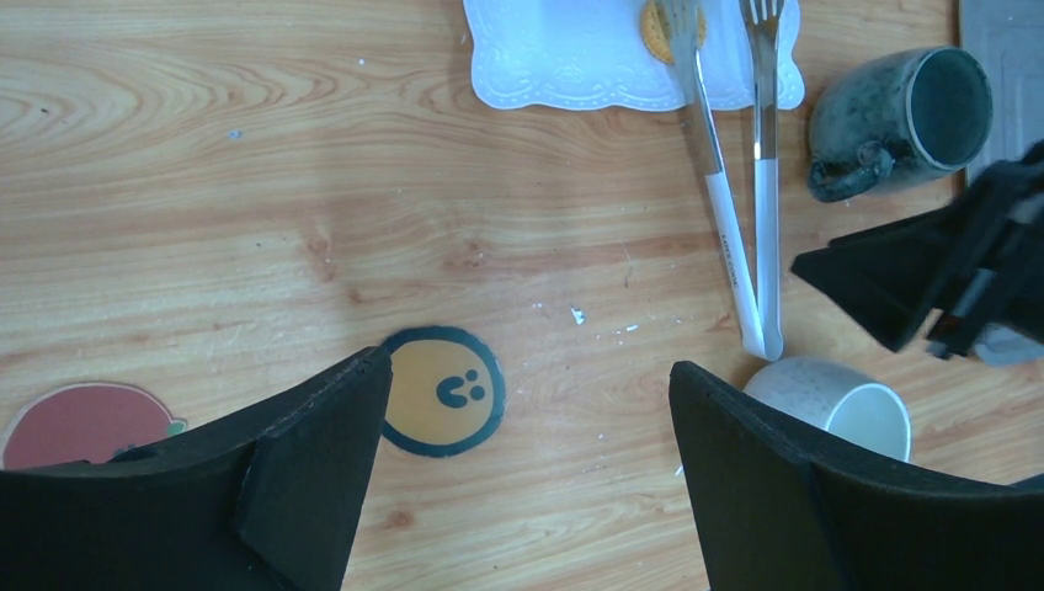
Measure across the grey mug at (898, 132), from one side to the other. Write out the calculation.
True size: about 8.9 cm
Edge pixels: (883, 56), (909, 186)
Size in the image = sqrt((909 - 883)^2 + (186 - 56)^2) = 133 px
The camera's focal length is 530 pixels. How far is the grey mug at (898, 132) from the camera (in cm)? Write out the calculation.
Distance = focal length * true size / size in the image = 530 * 8.9 / 133 = 35.5 cm
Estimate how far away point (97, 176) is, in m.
0.277
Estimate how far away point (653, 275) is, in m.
0.379
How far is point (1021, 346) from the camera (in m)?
0.492
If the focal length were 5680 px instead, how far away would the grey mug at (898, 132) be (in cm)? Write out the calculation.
Distance = focal length * true size / size in the image = 5680 * 8.9 / 133 = 380.1 cm
